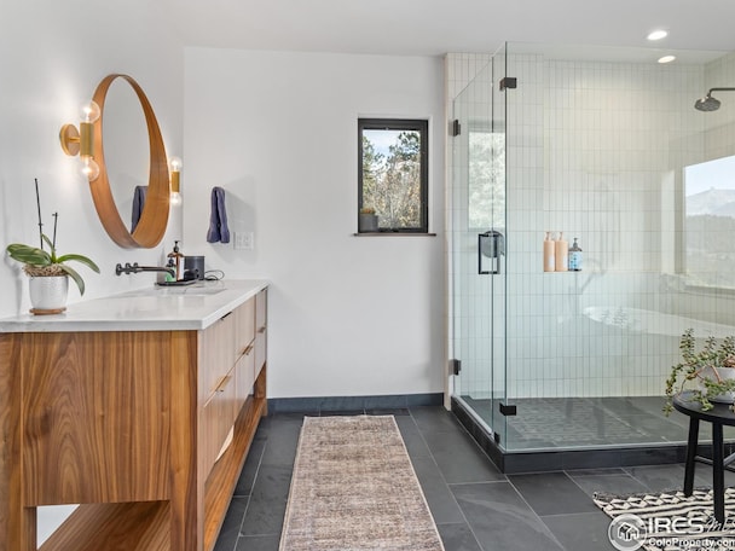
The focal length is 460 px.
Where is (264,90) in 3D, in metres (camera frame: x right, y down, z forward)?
(-0.72, -1.29, 3.18)

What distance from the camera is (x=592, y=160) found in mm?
2669

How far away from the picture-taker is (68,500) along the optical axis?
1.35 metres

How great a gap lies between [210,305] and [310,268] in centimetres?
157

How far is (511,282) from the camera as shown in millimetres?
2588

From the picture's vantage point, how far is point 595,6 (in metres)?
2.57

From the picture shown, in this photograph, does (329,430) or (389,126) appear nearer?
(329,430)

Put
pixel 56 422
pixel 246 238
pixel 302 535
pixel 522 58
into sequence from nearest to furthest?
pixel 56 422 → pixel 302 535 → pixel 522 58 → pixel 246 238

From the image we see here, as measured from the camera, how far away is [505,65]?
2.48 m

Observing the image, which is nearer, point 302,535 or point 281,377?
point 302,535

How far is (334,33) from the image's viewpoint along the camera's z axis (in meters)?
2.90

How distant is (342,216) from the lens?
128 inches

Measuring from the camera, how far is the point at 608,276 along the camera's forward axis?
2676 millimetres

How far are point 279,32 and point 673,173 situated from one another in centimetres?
251

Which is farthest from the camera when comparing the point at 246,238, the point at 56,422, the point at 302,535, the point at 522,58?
the point at 246,238

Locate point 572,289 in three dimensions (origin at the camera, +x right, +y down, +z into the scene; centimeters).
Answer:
(120, 8, 269)

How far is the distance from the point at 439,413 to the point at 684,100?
2.39 metres

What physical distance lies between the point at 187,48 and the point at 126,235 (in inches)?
64.9

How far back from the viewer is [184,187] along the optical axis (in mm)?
3155

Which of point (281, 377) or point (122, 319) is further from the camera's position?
point (281, 377)

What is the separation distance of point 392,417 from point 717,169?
242 centimetres

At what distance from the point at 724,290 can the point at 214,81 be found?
3422 millimetres

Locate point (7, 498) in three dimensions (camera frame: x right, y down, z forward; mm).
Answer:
(-1027, 637, 1330)
